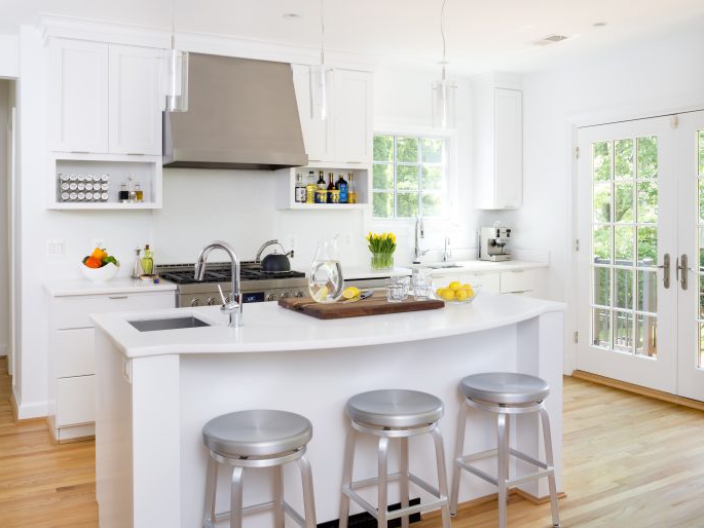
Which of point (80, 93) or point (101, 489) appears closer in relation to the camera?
point (101, 489)

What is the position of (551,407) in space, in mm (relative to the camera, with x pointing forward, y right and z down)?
(3294, 955, 686)

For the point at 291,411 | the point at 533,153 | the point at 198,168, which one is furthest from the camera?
the point at 533,153

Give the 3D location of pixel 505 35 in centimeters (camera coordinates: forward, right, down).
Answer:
(494, 110, -164)

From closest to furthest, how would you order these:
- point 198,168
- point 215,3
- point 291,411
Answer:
point 291,411, point 215,3, point 198,168

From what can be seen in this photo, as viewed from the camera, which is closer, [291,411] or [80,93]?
[291,411]

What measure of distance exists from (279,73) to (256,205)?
103 cm

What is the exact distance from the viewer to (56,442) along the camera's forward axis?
4229 millimetres

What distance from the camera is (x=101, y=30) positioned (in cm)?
458

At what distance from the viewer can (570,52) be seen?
5.46m

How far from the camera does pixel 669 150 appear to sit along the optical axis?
5028mm

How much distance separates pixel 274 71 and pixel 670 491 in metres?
3.74

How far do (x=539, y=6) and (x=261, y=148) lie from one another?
2.04 meters

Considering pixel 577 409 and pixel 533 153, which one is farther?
pixel 533 153

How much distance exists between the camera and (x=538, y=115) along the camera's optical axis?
617 centimetres

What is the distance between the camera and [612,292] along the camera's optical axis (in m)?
5.56

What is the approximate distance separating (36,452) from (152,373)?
2.25m

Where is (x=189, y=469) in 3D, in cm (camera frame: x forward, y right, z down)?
(258, -60, 77)

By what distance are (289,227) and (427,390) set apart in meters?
2.77

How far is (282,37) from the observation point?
4.97 meters

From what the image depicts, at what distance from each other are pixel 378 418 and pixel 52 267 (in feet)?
10.4

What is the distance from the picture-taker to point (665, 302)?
16.7 feet

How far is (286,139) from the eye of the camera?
4958 millimetres
